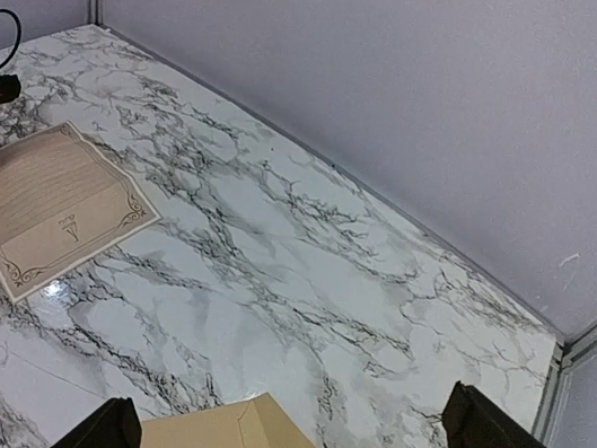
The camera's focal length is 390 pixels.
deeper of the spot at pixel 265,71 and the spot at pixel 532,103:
The spot at pixel 265,71
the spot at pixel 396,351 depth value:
0.368 metres
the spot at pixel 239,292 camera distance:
0.372 metres
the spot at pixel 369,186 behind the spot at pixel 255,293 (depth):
0.190 metres
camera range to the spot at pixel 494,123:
0.414 metres
